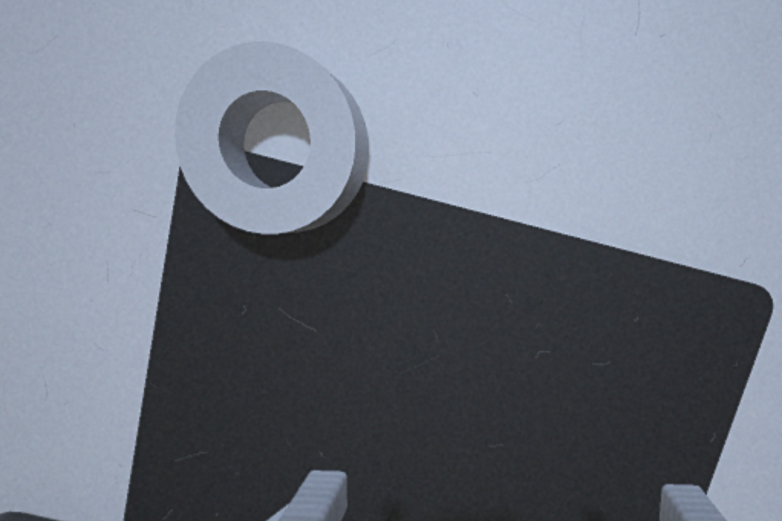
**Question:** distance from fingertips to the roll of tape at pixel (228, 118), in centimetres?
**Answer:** The roll of tape is 15.4 centimeters away.

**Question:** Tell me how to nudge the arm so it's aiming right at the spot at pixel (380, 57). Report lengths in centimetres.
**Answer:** 4.1 centimeters left and 11.6 centimeters up, then it's aligned.

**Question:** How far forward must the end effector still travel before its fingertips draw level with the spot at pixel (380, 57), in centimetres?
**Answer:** 9.7 centimeters or so.

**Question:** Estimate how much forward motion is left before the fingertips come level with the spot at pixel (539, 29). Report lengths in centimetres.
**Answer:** 9.5 centimeters from the fingertips.

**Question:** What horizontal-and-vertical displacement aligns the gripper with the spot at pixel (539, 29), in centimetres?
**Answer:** 1.5 centimeters right and 12.4 centimeters up in the tool frame.

